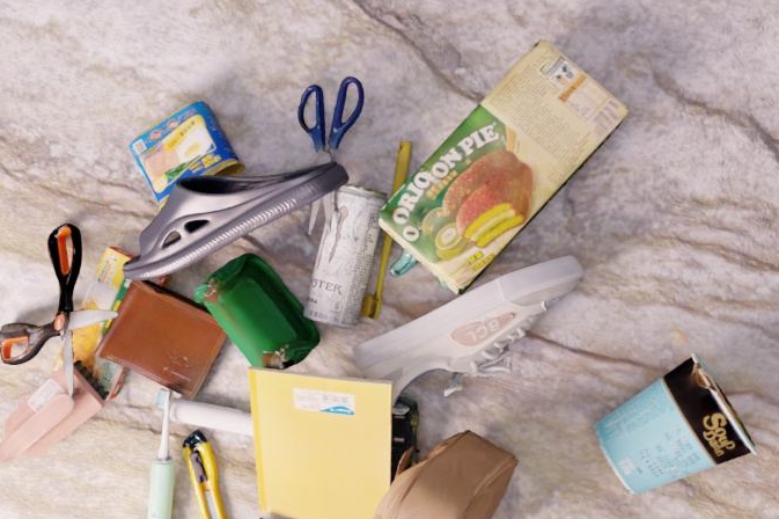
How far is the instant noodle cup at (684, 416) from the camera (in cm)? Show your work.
Edges: (616, 473), (728, 400)
Real span across the view ≈ 13.0 cm
Span in the image = √((728 − 616)² + (473 − 400)²) = 134 px
Focal length ≈ 1060 px
Depth = focal length × real span ÷ span in the image = 1060 × 13.0 ÷ 134 = 102.8 cm
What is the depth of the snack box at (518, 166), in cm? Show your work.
Edges: (584, 71), (410, 258)
Real span across the view ≈ 25.2 cm
Span in the image = √((584 − 410)² + (258 − 71)²) = 255 px
Depth = focal length × real span ÷ span in the image = 1060 × 25.2 ÷ 255 = 104.8 cm
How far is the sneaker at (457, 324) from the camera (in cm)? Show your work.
Edges: (363, 375), (583, 269)
Real span across the view ≈ 24.4 cm
Span in the image = √((583 − 363)² + (375 − 269)²) = 244 px
Depth = focal length × real span ÷ span in the image = 1060 × 24.4 ÷ 244 = 106.0 cm
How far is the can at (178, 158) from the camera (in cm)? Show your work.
Edges: (142, 175), (225, 133)
Real span across the view ≈ 10.0 cm
Span in the image = √((225 − 142)² + (175 − 133)²) = 93 px
Depth = focal length × real span ÷ span in the image = 1060 × 10.0 ÷ 93 = 114.0 cm
